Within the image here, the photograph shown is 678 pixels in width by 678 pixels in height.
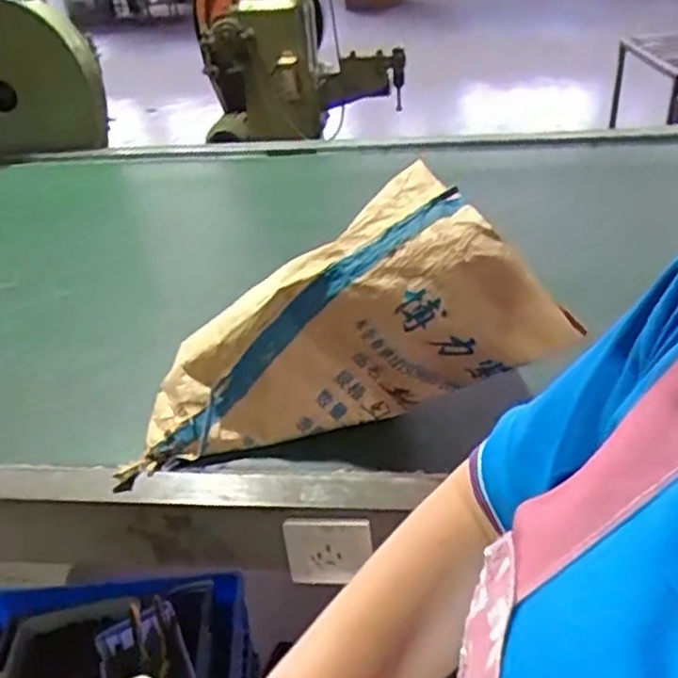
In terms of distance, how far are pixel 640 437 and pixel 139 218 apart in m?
1.395

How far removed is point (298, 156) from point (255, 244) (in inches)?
9.72

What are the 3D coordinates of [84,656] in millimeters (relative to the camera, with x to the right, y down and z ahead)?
(-533, 665, 1517)

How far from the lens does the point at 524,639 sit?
0.727 ft

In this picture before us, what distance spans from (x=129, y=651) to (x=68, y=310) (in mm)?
627

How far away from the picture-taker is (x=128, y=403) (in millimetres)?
1017

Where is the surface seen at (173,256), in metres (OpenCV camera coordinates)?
(-0.350, -0.175, 1.536)

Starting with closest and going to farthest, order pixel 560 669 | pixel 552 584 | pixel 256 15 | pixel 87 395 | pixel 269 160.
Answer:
1. pixel 560 669
2. pixel 552 584
3. pixel 87 395
4. pixel 269 160
5. pixel 256 15

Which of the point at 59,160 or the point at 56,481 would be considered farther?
the point at 59,160

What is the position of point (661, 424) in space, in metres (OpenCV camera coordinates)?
(0.103, 0.027, 0.232)

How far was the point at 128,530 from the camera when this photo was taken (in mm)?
789

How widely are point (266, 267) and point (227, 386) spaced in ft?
2.951

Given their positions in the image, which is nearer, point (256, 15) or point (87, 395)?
point (87, 395)

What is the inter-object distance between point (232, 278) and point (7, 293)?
500mm

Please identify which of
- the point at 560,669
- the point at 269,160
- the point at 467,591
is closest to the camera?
the point at 560,669

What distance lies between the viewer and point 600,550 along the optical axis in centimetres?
22.4

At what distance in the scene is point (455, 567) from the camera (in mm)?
398

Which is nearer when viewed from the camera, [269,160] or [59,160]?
[269,160]

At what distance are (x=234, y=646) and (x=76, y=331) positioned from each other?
643 millimetres

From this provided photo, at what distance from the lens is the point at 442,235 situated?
2.416 ft

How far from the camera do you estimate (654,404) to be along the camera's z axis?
239mm

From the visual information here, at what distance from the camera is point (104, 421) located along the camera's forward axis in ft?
3.350

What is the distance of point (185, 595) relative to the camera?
4.742 feet
